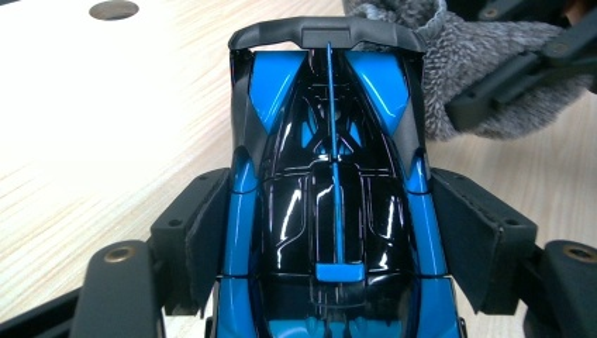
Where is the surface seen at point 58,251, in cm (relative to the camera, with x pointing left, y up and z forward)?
(13.1, -4.5, 16.5)

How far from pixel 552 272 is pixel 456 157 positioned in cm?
19.8

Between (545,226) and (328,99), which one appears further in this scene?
(545,226)

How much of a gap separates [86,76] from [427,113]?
0.891 feet

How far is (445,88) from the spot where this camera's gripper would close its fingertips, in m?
0.077

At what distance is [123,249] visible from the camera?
2.60 inches

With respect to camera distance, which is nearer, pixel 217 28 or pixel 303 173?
pixel 303 173

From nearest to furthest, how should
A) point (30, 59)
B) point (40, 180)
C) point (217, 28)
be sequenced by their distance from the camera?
point (40, 180), point (30, 59), point (217, 28)

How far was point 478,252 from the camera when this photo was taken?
0.225 ft

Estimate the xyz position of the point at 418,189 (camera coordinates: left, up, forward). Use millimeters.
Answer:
(-34, -6, 87)

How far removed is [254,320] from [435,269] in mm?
49

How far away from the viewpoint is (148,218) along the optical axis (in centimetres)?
18.1

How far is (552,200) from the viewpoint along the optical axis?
0.217 meters

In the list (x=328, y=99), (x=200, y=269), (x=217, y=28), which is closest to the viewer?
(x=200, y=269)

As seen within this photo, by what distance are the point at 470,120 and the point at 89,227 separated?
21.3 cm

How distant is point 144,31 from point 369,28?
0.964 feet

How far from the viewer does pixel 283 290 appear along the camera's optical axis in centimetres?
8.4

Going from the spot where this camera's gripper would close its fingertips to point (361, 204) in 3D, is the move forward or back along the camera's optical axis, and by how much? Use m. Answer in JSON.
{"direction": "back", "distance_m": 0.026}

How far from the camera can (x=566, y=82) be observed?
0.444ft

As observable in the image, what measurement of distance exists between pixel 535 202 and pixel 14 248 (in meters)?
0.326

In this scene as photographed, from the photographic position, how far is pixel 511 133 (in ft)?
0.500

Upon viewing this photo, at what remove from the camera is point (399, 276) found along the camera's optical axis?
0.083 metres

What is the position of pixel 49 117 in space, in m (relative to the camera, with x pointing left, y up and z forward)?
(0.185, 0.038, 0.225)

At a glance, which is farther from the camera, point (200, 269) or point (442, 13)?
point (442, 13)

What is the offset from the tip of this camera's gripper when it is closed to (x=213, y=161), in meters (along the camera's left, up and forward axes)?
(0.069, 0.013, 0.099)

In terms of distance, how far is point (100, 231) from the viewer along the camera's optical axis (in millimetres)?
174

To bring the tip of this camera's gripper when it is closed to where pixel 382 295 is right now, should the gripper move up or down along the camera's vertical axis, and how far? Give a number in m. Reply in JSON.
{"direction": "down", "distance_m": 0.026}
